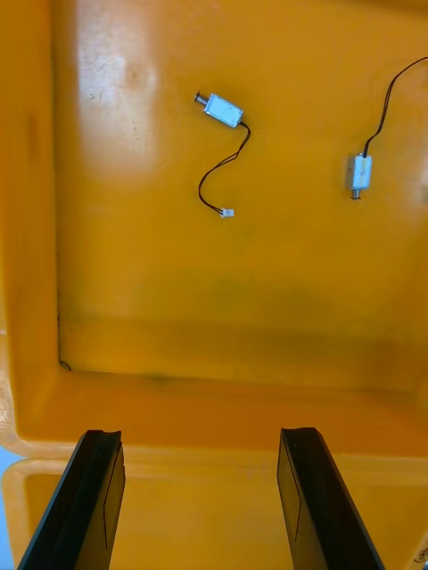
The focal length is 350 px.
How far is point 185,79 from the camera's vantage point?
204 millimetres

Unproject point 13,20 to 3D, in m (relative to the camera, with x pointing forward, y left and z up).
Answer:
(0.161, 0.089, 0.119)

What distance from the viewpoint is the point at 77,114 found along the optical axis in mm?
207

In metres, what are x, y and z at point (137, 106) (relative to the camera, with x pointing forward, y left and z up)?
(0.208, 0.040, 0.101)

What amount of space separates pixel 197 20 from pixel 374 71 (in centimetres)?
10.9

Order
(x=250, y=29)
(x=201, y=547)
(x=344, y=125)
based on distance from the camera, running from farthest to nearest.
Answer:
(x=201, y=547) > (x=344, y=125) > (x=250, y=29)

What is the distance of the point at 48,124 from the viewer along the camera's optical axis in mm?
204

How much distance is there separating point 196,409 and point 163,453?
43mm

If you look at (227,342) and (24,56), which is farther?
(227,342)

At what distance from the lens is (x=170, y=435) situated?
0.776 ft

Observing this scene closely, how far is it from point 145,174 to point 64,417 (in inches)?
6.79

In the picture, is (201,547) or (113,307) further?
(201,547)

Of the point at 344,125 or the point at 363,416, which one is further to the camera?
the point at 363,416

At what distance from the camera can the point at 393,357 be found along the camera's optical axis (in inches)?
11.49

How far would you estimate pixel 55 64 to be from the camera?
0.648ft

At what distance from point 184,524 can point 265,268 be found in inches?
11.40

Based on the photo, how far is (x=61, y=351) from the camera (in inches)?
10.61

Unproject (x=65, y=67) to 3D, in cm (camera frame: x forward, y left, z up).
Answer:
(19.8, 8.0, 11.9)

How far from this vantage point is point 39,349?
23.3 cm

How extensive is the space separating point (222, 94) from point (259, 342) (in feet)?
0.585

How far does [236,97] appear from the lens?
209 millimetres

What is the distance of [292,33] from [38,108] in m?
0.149

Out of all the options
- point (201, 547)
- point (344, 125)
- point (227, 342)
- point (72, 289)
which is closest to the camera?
point (344, 125)
